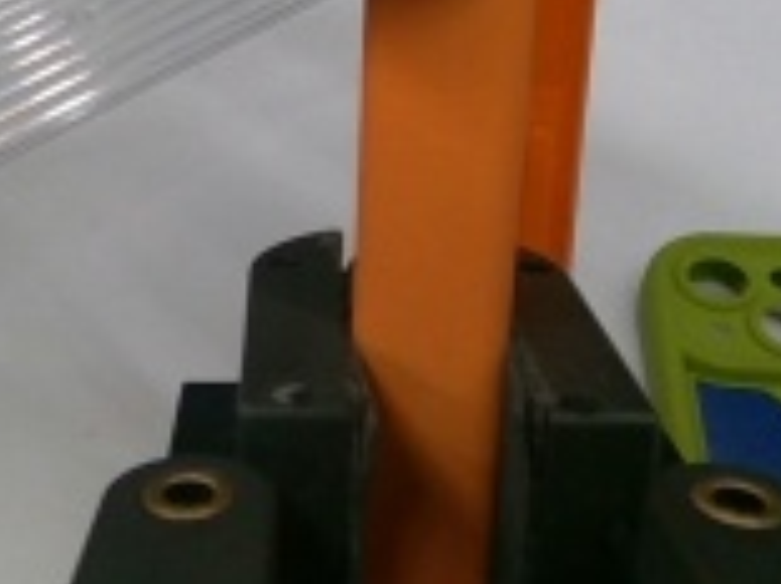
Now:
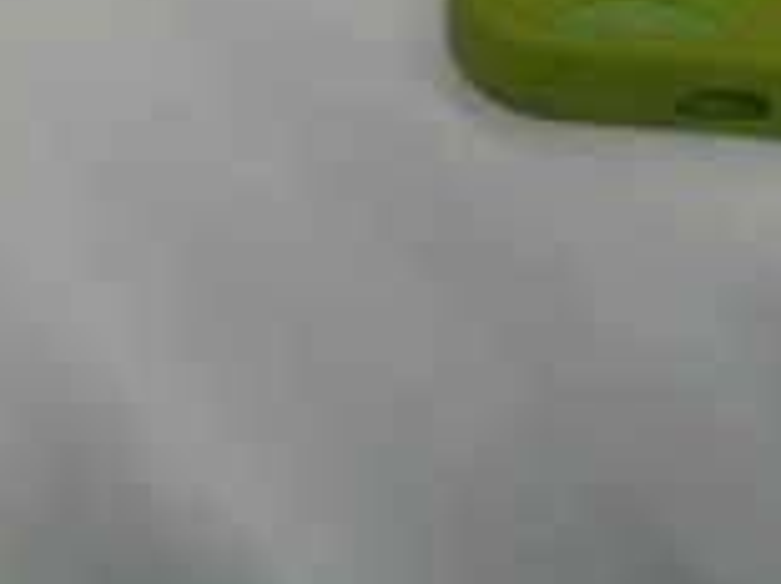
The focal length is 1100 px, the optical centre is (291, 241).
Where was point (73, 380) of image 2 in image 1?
out of view
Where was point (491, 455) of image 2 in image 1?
out of view
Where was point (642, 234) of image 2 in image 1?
out of view
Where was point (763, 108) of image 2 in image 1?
out of view
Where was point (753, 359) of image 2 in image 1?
out of view
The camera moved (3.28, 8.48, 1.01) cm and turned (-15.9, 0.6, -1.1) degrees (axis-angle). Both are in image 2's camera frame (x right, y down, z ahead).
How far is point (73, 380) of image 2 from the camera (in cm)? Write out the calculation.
In image 1: out of view, so can't triangulate
Depth by eye ≈ 13.8 cm
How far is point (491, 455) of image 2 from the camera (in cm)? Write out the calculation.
In image 1: out of view, so can't triangulate
Depth by eye ≈ 12.9 cm
